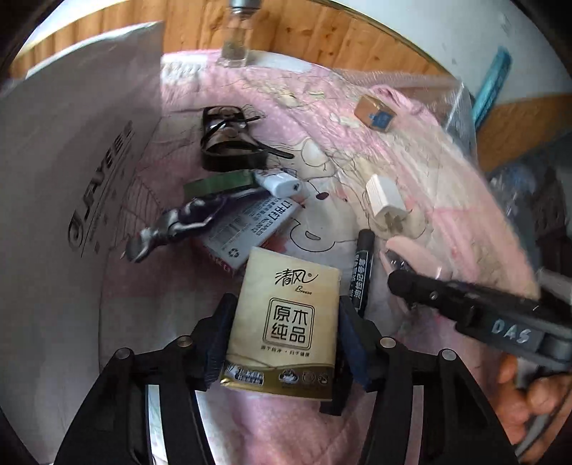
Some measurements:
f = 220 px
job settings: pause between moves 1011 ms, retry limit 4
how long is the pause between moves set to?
1011 ms

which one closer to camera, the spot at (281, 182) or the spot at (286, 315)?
spot at (286, 315)

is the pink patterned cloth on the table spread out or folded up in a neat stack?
spread out

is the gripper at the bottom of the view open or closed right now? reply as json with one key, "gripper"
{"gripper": "open"}

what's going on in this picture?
a black gripper is reaching over a table with a pink patterned cloth, around a small packet with chinese writing, with a bunch of small items scattered behind it.

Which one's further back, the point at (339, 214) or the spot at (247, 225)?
point at (339, 214)

